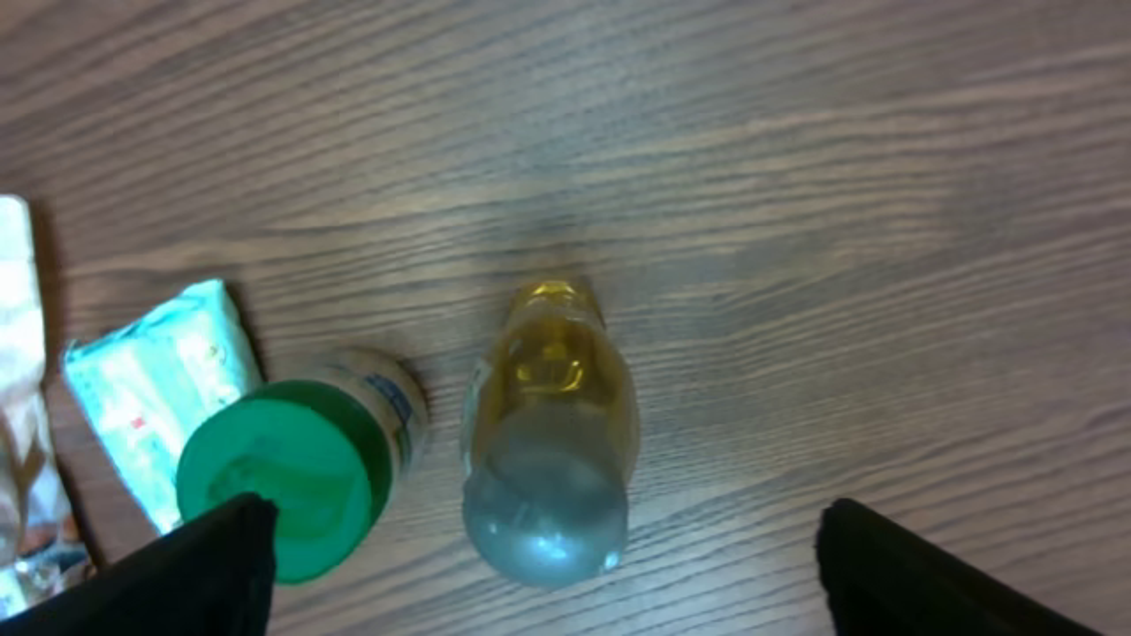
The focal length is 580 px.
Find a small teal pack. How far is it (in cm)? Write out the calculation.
Location: (154, 377)
Edge pixels: (103, 446), (256, 369)
Size in pixels = √((256 − 103)² + (446 − 369)²) = 171 px
Actual size ≈ 7.1 cm
Depth = focal length × actual size / size in pixels = 580 × 7.1 / 171 = 24.1 cm
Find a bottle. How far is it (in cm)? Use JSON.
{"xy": [552, 426], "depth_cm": 11.2}
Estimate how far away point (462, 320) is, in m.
0.263
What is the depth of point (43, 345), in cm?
25.3
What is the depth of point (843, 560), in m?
0.088
